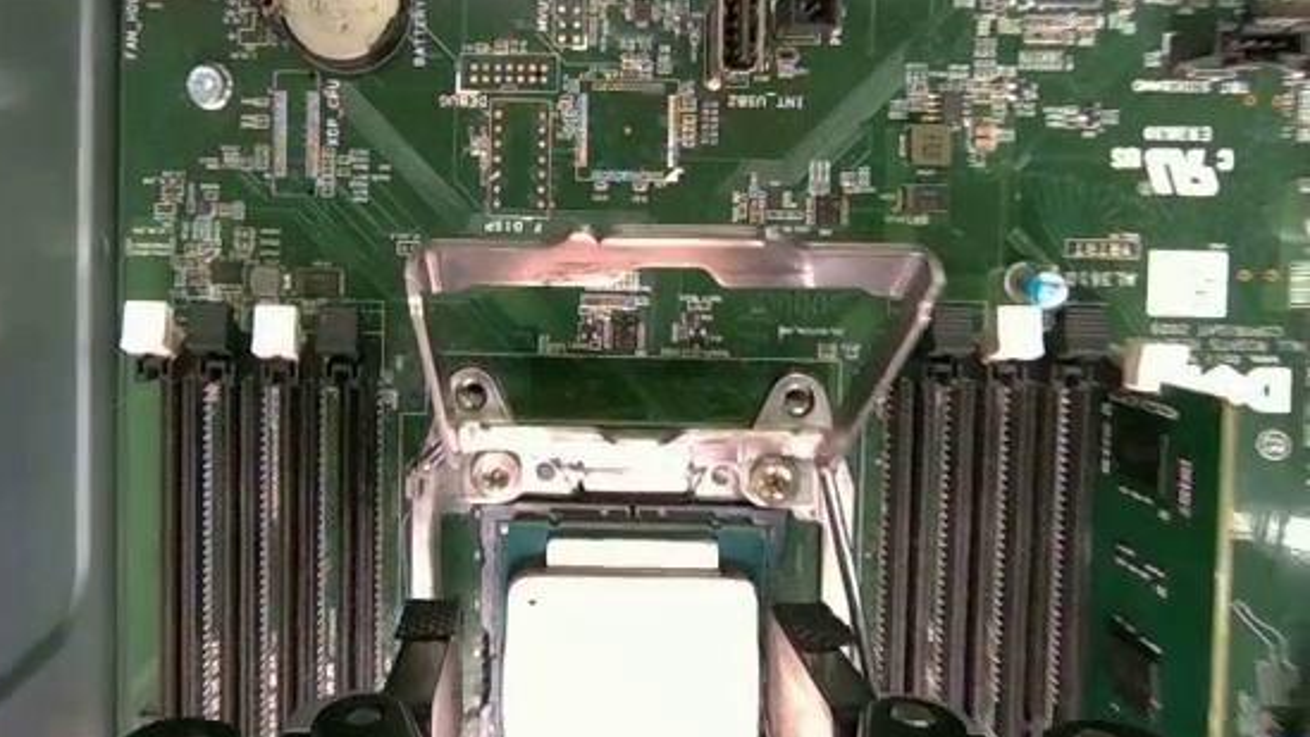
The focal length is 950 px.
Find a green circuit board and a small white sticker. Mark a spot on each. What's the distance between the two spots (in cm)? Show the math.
Green circuit board: at (929, 82), depth ≈ 16.0 cm
Small white sticker: at (1189, 282), depth ≈ 16.0 cm
Gap in the image plane ≈ 5.6 cm
Depth gap = 16.0 − 16.0 = 0.0 cm
Total distance = √(gap in the image plane² + depth gap²) = √(5.6² + 0.0²) = 5.6 cm
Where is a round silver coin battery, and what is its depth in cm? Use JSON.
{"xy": [344, 8], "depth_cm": 15.6}
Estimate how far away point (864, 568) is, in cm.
16.0
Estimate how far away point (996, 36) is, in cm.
16.0
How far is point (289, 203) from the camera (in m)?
0.163
